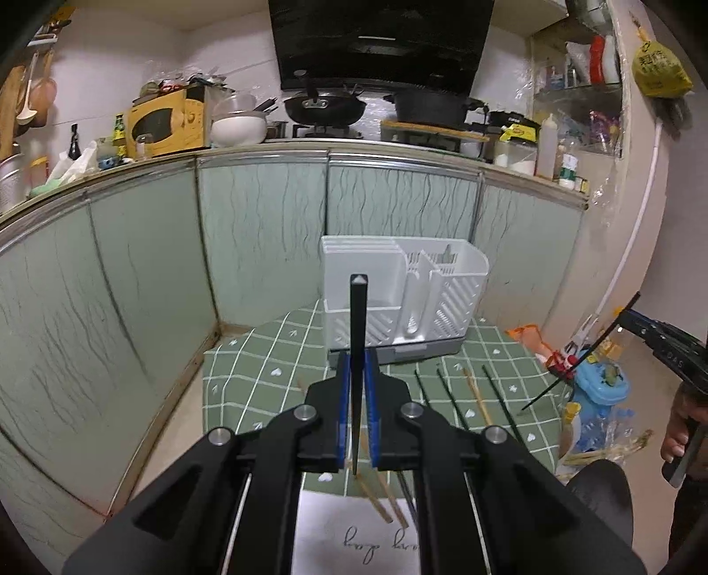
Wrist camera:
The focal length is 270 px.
How far back from the lens is point (465,92)?
(1) 0.921 m
(2) 0.275 m
(3) 0.503 m
Answer: 1
depth of the green checked cloth at pixel (265,366)
(1) 0.248 m
(2) 0.399 m
Answer: 2
i need the depth for point (536,374)
(1) 0.405 m
(2) 0.191 m
(3) 0.042 m
(4) 0.090 m
Answer: 1
What distance is there between point (536,374) and the green checked cloth at pixel (265,366)?
(1) 0.769 m
(2) 1.241 m
(3) 0.477 m
Answer: 3
Say how far point (283,227) is from point (524,272).
(1) 0.182 m
(2) 0.821 m
(3) 0.386 m
(4) 0.085 m
Answer: 2
how far away is point (213,81) from the camera in this shot
(1) 0.742 m
(2) 1.078 m
Answer: 1
